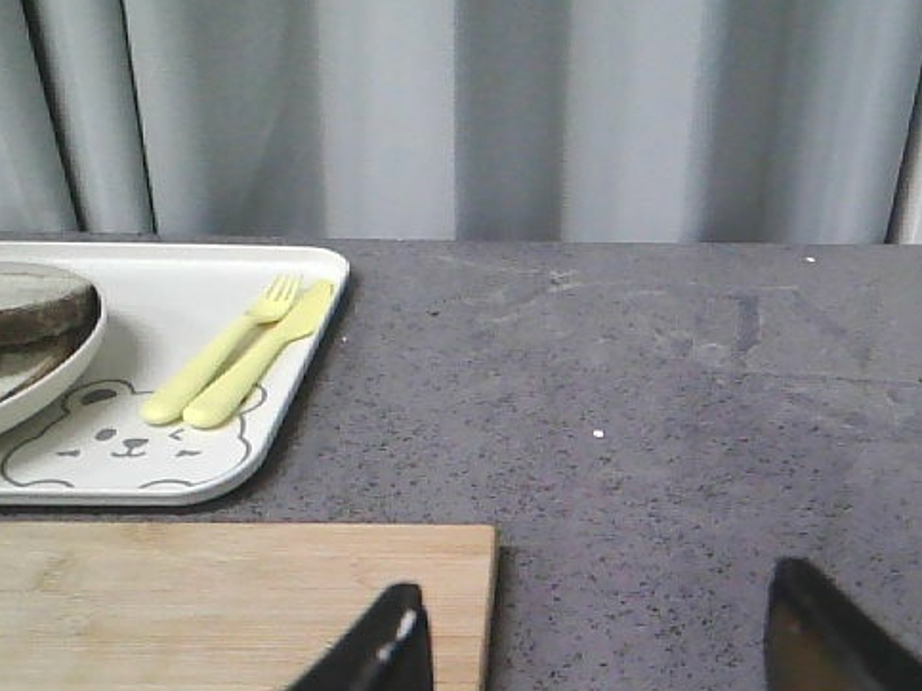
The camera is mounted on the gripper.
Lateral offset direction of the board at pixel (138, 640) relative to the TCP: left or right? Left
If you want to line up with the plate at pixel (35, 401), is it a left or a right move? Left
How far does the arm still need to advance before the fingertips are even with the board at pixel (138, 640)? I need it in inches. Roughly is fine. Approx. 7 in
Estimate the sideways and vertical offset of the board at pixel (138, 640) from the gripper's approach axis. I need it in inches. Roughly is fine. Left by 7 in, down by 5 in
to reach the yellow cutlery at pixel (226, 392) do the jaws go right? Nope
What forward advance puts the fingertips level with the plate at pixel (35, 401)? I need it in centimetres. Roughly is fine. Approx. 33 cm
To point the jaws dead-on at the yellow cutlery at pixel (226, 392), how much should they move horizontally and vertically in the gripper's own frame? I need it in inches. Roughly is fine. Left by 8 in, down by 4 in
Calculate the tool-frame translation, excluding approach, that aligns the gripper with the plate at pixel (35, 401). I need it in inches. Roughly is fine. Left by 11 in, down by 4 in
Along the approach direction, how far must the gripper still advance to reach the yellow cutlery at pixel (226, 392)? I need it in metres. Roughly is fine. Approx. 0.36 m
